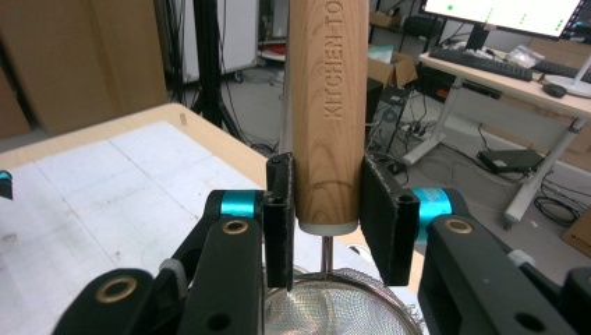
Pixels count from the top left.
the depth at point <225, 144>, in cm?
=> Estimated at 68.3 cm.
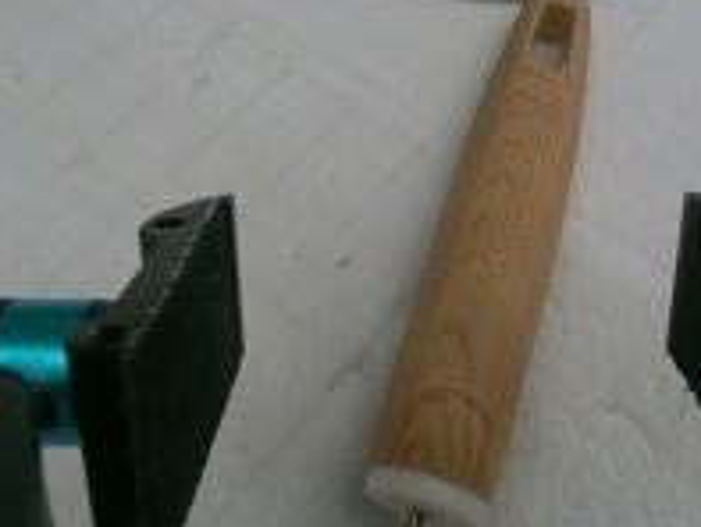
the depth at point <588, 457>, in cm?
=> Estimated at 13.8 cm.
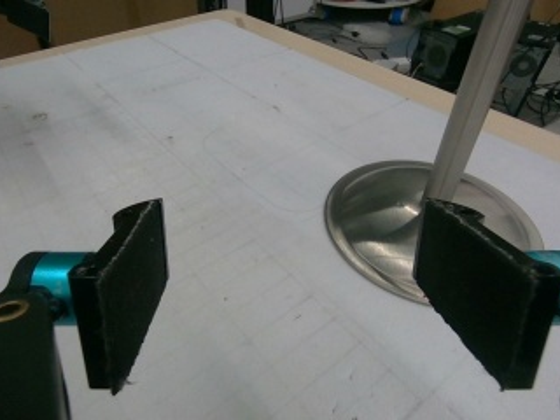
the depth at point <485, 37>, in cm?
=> Estimated at 20.2 cm.
